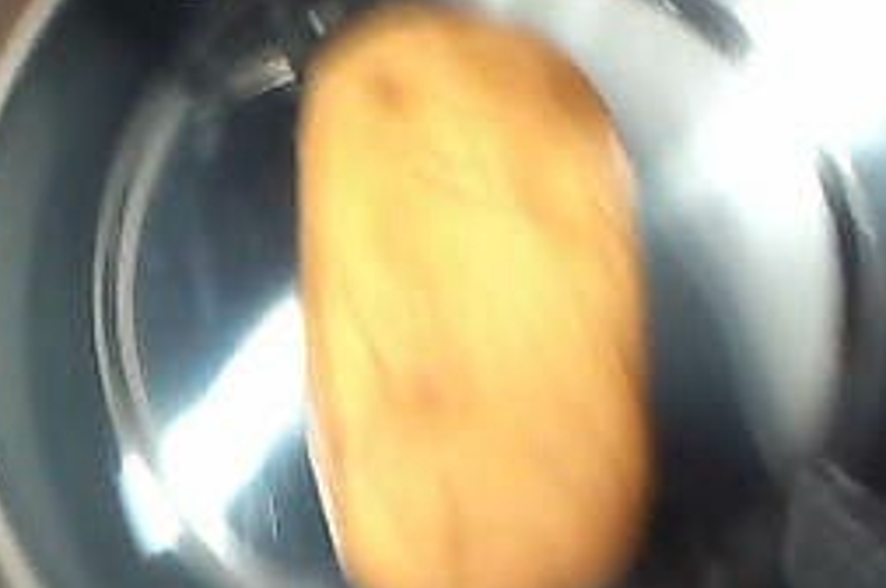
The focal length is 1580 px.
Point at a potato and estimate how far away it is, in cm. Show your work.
Location: (471, 211)
Opposite edges: (307, 325), (646, 309)
Size in the image = √((646 − 307)² + (325 − 309)²) = 339 px
Physical size ≈ 4.9 cm
Distance from the camera = focal length × physical size / size in the image = 1580 × 4.9 / 339 = 22.8 cm
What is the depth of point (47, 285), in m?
0.277
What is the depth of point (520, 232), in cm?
22.6
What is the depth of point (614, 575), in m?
0.231
